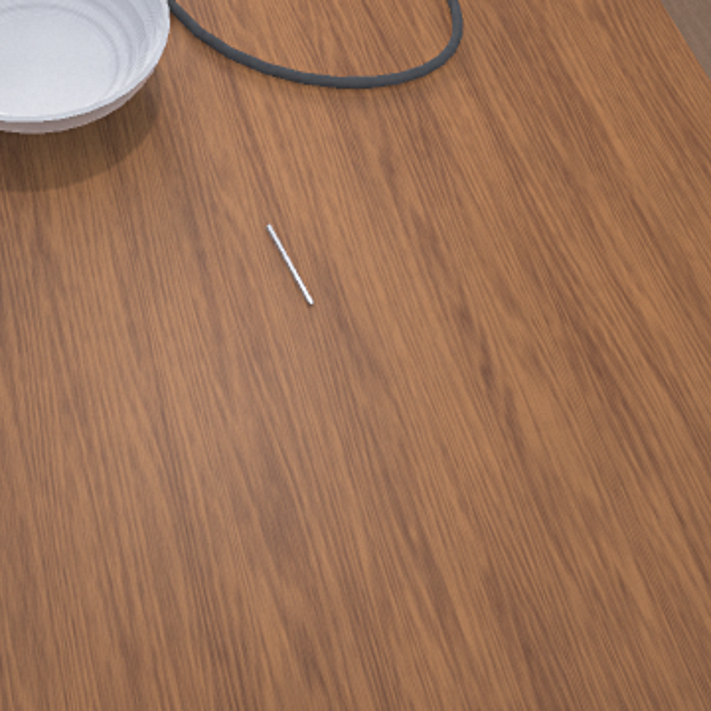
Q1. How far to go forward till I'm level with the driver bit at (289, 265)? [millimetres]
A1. 278 millimetres more.

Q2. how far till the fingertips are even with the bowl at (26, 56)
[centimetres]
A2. The bowl at (26, 56) is 32.7 centimetres ahead.

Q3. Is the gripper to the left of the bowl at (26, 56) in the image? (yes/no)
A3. no

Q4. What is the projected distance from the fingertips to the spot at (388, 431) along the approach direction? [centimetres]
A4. Close to 23.9 centimetres.

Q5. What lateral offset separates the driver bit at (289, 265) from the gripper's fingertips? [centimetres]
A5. My estimate is 1.3 centimetres left.

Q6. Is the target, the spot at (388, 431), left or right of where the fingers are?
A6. Right for the spot at (388, 431).

